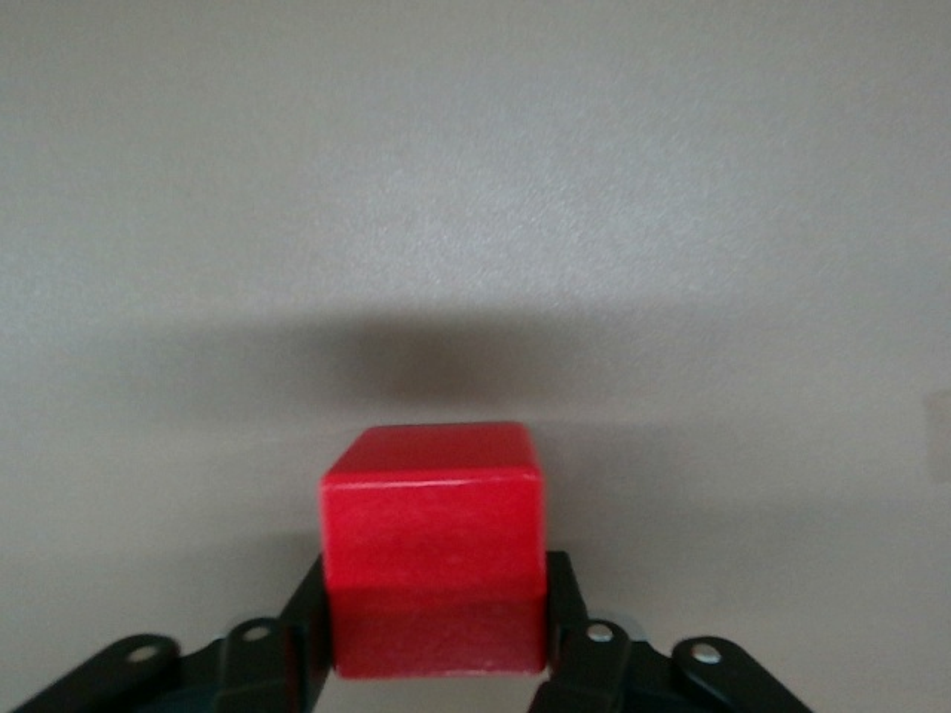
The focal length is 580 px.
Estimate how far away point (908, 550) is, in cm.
16.7
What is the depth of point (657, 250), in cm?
15.7
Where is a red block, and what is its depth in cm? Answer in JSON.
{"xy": [434, 508], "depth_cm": 12.5}
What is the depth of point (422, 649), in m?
0.13
